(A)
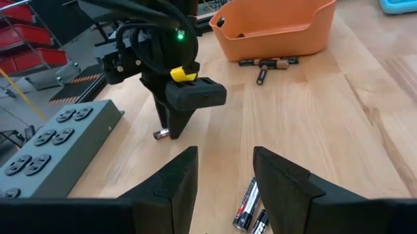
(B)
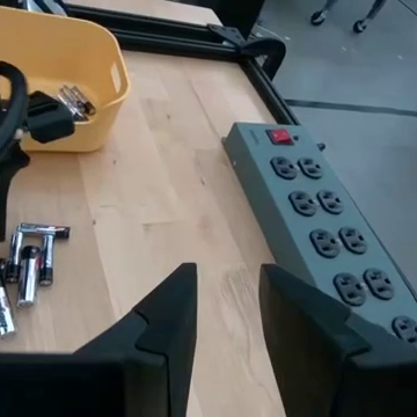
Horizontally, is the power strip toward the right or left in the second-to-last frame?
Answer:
left
